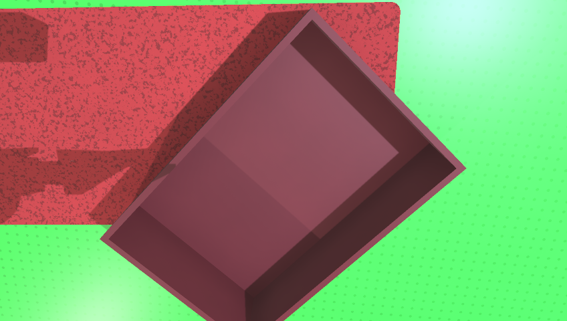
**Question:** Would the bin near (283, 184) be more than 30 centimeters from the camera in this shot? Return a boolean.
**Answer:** true

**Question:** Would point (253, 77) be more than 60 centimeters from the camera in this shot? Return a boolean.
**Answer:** false

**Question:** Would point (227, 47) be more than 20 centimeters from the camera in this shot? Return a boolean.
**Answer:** true

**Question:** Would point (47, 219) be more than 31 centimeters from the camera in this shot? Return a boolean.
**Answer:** true

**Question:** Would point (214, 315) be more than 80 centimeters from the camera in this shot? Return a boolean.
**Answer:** false

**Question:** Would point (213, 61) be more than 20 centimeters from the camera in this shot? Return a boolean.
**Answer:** true

